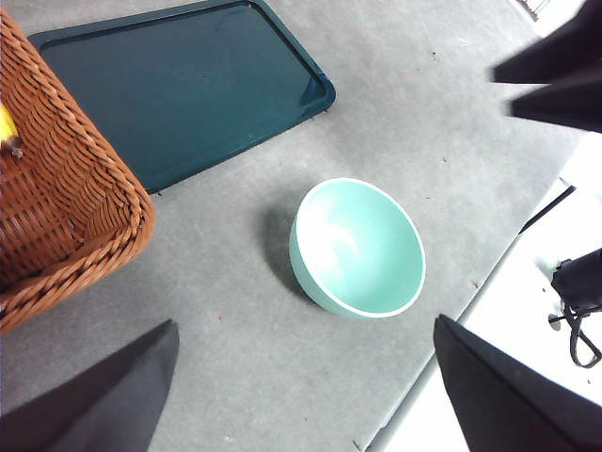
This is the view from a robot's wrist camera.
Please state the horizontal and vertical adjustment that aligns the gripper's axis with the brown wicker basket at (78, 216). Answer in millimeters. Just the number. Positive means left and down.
+156, +24
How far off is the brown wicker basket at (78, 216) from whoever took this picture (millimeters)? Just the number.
290
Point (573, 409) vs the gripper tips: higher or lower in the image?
lower
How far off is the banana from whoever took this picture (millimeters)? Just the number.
267
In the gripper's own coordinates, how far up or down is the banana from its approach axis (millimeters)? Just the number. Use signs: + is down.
-26
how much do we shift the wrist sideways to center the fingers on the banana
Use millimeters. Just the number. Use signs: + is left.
+186
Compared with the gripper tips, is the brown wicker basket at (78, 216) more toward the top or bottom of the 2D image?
top
